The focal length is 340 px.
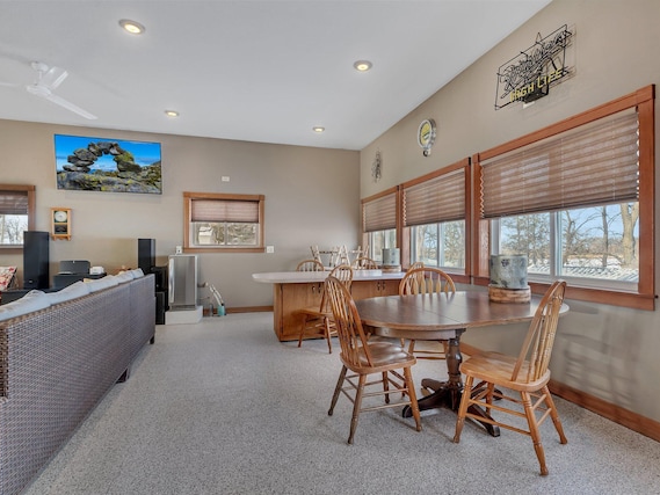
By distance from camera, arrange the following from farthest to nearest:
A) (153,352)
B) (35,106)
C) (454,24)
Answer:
1. (35,106)
2. (153,352)
3. (454,24)

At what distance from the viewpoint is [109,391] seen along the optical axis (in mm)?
2684

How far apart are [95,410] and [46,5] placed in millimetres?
3015

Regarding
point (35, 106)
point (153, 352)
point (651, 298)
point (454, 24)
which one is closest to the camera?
point (651, 298)

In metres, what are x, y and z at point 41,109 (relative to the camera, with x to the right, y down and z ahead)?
(-3.81, -1.83, 4.67)

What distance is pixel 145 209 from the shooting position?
220 inches

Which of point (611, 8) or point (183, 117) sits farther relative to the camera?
point (183, 117)

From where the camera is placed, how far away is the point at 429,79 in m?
3.70

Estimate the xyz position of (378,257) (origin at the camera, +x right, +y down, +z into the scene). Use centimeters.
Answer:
(90, 19, 623)

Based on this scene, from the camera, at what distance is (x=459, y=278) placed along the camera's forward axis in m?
3.62

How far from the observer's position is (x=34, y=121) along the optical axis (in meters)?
5.12

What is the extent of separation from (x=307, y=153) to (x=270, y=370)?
4222mm

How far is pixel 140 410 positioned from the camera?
2.38 meters

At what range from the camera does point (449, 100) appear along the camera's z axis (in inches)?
148

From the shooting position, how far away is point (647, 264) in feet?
6.28

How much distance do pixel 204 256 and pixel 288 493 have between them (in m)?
4.74

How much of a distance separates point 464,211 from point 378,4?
6.73 ft

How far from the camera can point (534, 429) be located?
1.64m

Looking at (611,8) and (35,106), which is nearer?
(611,8)

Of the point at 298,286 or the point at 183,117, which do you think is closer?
the point at 298,286

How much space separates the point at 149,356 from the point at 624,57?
15.1 feet

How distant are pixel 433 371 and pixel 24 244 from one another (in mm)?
5625

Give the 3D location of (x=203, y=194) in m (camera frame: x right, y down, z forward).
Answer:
(-2.09, -0.89, 5.75)
